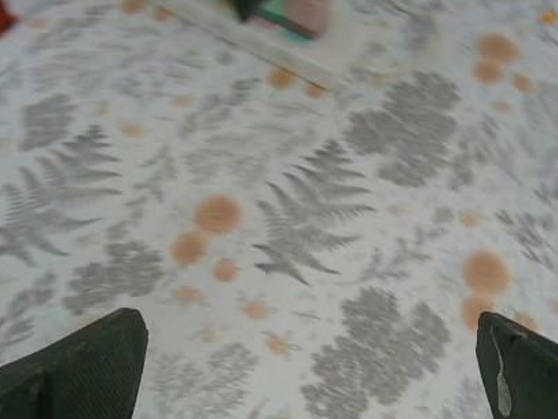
1. From where the camera stands, is the distant strip near x=270, y=26 or the point at x=465, y=350 closer?
point at x=465, y=350
2. Please tell me the depth of the point at x=374, y=111 as seen from the camera. (in cm) Leave out the unit.
54.9
3. how far away is the point at x=287, y=338 from the point at x=374, y=111
(in cm) Leave out the unit.
25.4
4. Give me the range from the camera to the point at x=287, y=338. (in cm) Leave out the unit.
42.2
5. how far away is the point at x=293, y=140 from the camera in this shot
(in cm) Leave out the unit.
53.0
6. Which is nearer to the camera, would you say: the point at x=437, y=44 or the point at x=257, y=160?
point at x=257, y=160
7. Where along the depth axis is the point at x=226, y=367, counting from the camera? (in cm) Leave out the unit.
41.0
8. Not the pixel distance, the real one: how far is the point at x=257, y=160 from the point at x=437, y=44? (in cm) Leave out the unit.
25.2
